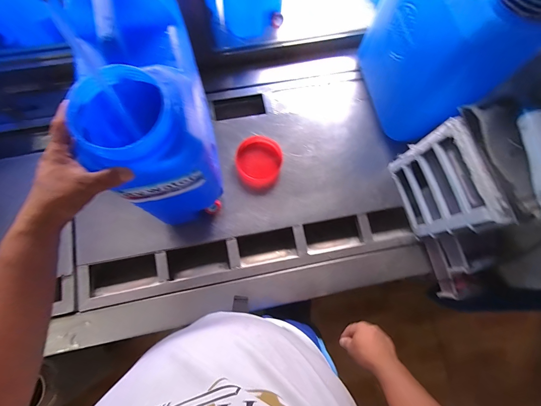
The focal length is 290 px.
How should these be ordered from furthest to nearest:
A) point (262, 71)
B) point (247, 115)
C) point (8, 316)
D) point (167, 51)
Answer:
point (262, 71) → point (247, 115) → point (167, 51) → point (8, 316)

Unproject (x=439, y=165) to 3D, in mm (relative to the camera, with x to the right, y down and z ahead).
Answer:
(364, -81, 620)

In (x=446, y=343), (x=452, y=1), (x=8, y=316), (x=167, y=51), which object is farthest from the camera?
(x=446, y=343)

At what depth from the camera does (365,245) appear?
738 mm

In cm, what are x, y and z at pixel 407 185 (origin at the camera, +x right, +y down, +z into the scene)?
(36.1, -4.5, 75.6)

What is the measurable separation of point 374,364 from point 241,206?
451 millimetres

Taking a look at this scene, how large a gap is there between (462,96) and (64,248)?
95.7 centimetres

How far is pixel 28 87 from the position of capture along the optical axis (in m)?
0.865

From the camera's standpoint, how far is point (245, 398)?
0.823ft

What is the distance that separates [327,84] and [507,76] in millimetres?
435

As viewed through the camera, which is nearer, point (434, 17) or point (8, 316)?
point (8, 316)

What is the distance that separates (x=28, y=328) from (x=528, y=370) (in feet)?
5.697

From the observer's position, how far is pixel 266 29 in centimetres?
90.2

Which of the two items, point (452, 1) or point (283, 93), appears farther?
point (283, 93)

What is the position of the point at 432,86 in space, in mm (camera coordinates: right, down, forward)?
(337, -243, 600)

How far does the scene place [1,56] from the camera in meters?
0.811

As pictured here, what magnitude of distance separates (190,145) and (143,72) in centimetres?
10.5

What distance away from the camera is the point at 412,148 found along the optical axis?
0.679 metres

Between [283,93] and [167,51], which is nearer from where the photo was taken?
[167,51]

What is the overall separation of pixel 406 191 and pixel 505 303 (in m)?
0.710

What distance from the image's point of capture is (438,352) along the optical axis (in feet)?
4.119

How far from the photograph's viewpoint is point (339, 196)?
2.517 ft

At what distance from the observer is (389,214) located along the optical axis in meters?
0.834
